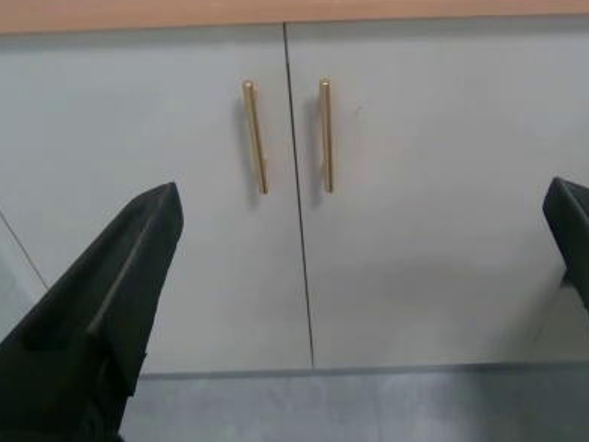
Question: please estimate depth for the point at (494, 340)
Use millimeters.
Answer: Its depth is about 877 millimeters.

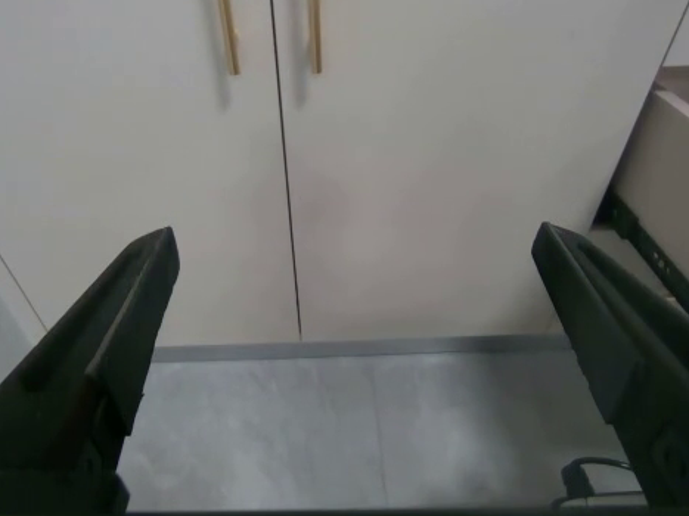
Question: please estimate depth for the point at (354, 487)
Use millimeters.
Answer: Its depth is about 743 millimeters.

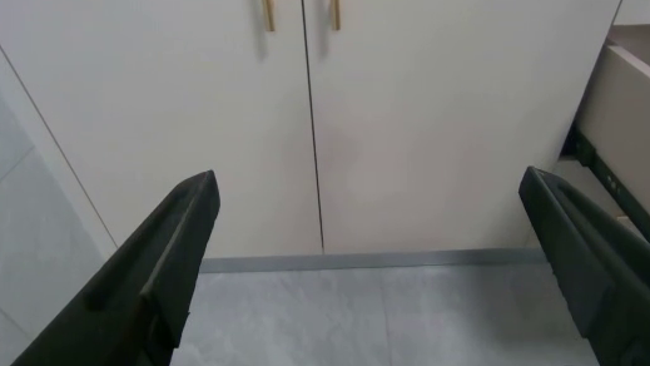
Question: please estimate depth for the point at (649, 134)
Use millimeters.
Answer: Its depth is about 492 millimeters.

